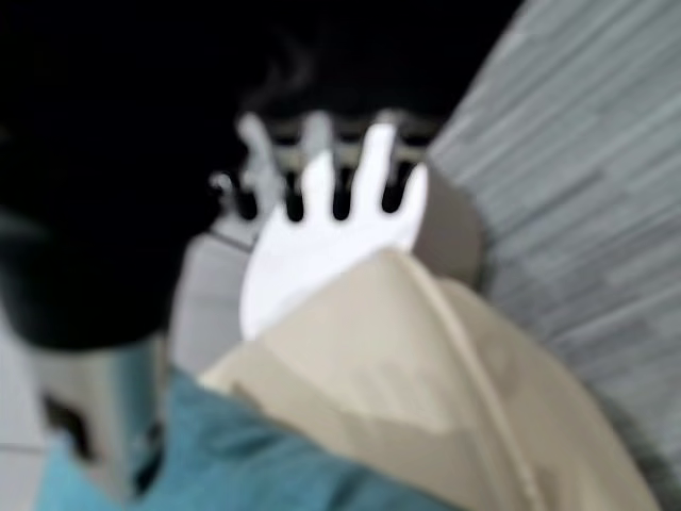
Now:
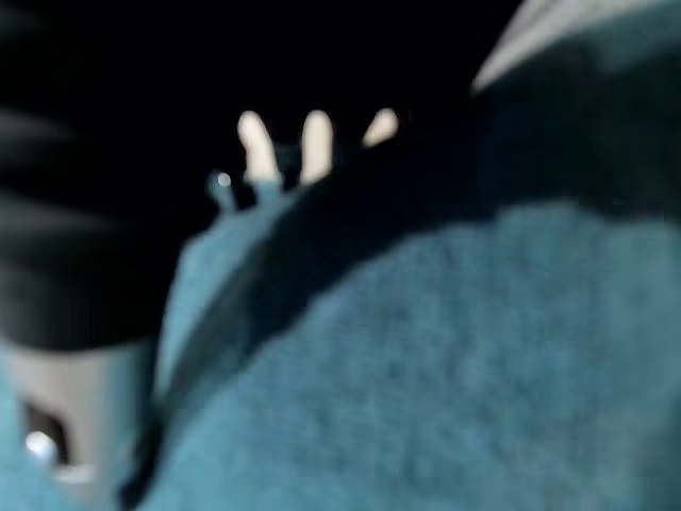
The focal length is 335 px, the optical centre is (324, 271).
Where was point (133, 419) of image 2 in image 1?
on the gripper
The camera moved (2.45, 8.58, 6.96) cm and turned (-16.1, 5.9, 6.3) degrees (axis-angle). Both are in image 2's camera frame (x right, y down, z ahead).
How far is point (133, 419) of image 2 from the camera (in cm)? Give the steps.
Match in image 1: it moves with the camera, so can't triangulate
Depth ≈ 6.1 cm
